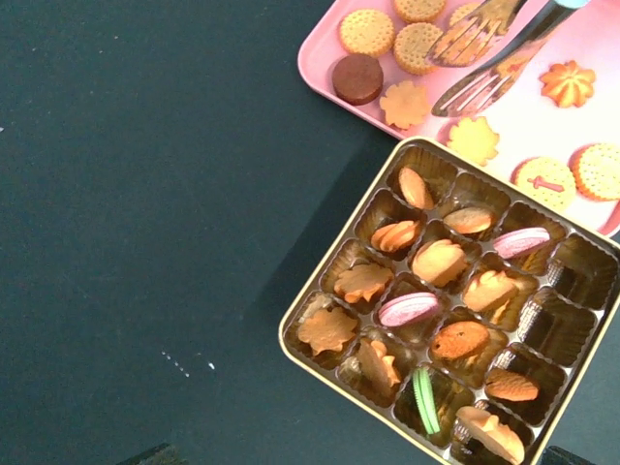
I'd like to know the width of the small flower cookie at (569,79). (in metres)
0.039 m.
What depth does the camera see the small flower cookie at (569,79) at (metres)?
0.351 m.
